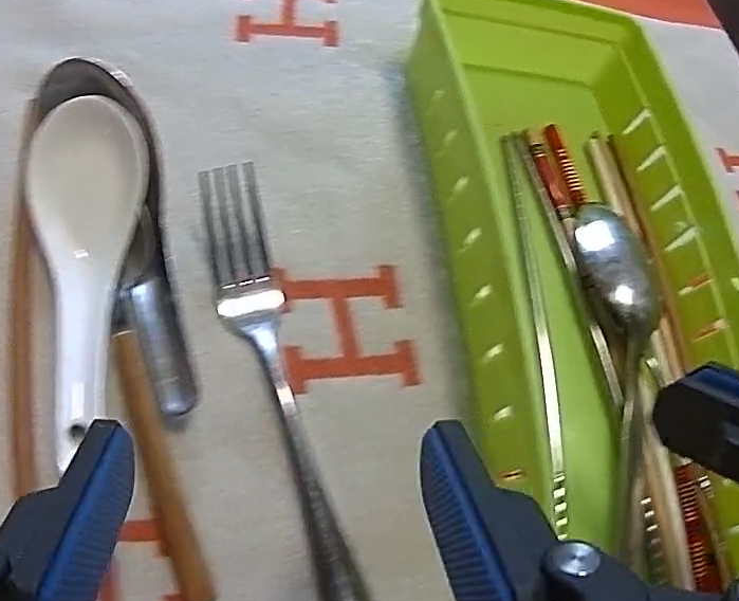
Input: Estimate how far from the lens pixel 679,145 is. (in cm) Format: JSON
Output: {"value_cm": 25.0}
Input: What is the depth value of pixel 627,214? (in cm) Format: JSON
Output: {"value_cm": 26.5}
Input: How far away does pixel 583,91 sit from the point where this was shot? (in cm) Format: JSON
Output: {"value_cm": 29.4}
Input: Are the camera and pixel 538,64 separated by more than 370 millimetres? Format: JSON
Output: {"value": false}
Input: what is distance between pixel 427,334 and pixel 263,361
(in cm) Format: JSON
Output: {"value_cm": 5.7}
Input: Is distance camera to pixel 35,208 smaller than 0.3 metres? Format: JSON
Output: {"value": true}
